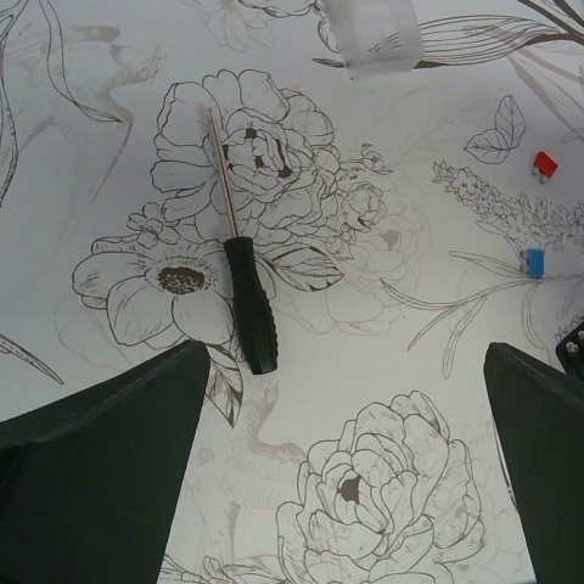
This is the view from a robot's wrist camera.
### Can you see if the blue fuse seen at <535, 256> is left of the fingertips? Answer in JSON.
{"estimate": false}

### does the red fuse seen at <543, 169> fall within 200 millimetres of gripper tips
Answer in JSON.
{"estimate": false}

### Would moving the gripper 90 millimetres in its pointing direction leave it still before the blue fuse seen at <535, 256>? Answer in JSON.
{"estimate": true}

